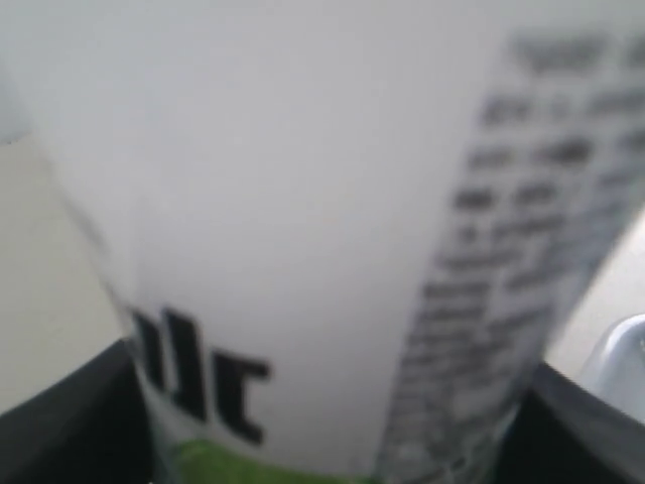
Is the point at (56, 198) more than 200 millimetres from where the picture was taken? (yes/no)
Yes.
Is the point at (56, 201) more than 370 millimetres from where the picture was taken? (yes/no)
No.
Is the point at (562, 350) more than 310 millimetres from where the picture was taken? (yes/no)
No.
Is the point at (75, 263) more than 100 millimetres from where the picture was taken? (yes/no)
Yes.
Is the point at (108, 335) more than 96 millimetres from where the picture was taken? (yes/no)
Yes.
